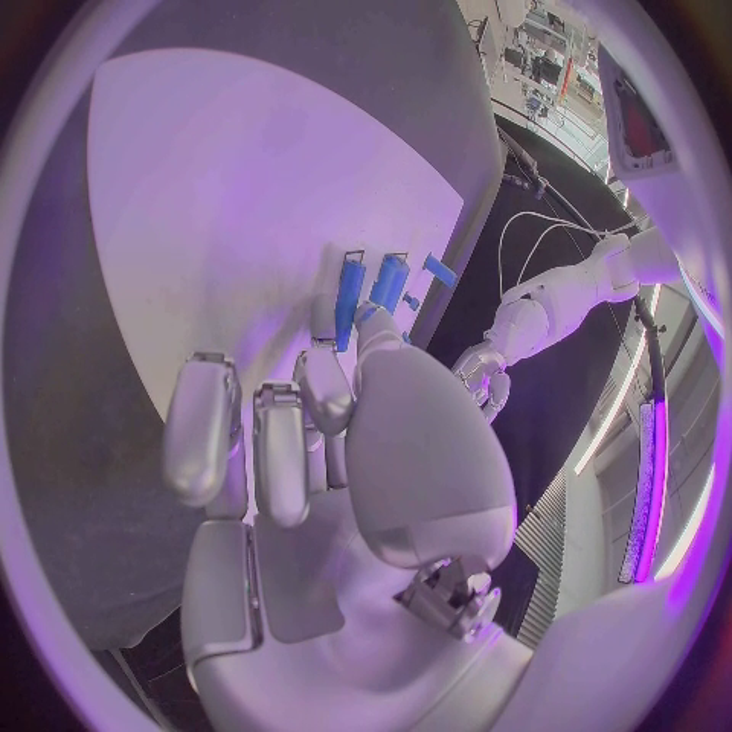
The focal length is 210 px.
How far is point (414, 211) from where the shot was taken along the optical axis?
0.17 metres

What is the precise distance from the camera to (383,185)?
0.407ft

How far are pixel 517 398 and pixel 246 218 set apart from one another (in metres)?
1.06

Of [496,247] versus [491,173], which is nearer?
[491,173]

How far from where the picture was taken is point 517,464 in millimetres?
824

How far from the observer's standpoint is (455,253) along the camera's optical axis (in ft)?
1.32

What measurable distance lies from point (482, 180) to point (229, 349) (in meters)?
0.47

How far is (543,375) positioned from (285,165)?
104.2 centimetres

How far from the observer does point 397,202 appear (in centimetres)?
14.6

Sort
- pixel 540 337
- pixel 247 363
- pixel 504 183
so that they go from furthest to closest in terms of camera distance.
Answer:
pixel 504 183 → pixel 540 337 → pixel 247 363

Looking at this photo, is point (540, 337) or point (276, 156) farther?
point (540, 337)

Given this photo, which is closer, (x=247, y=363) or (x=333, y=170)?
(x=333, y=170)

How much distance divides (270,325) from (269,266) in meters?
0.03

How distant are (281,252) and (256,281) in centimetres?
1.7

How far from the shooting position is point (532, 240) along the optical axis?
476 mm

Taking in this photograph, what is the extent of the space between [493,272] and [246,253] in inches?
30.21

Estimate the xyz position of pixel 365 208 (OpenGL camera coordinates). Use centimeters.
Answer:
(0.4, 8.5, -12.3)

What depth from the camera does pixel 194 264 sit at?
0.204ft

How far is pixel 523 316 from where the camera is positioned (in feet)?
1.05

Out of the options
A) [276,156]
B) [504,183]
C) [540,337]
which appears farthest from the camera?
[504,183]

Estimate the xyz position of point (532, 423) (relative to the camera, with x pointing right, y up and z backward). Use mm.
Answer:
(814, -213, -746)

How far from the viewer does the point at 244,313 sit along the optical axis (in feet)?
0.31

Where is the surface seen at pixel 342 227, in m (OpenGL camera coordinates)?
(-0.010, 0.069, -0.118)
